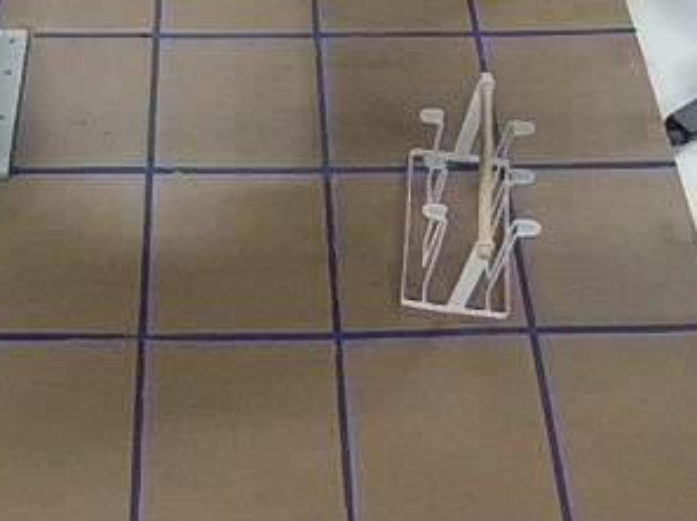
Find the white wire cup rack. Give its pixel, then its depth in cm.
(456, 198), 115.2 cm
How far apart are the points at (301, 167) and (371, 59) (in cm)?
21.5
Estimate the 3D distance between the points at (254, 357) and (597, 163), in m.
0.545
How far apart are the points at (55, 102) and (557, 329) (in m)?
0.739
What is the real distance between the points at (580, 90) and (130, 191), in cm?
65.7
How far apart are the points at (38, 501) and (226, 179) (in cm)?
46.9
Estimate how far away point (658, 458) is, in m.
0.981
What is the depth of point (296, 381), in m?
1.034
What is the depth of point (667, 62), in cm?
136.3
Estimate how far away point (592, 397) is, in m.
1.021
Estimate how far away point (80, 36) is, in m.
1.300
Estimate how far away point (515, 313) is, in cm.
107.3
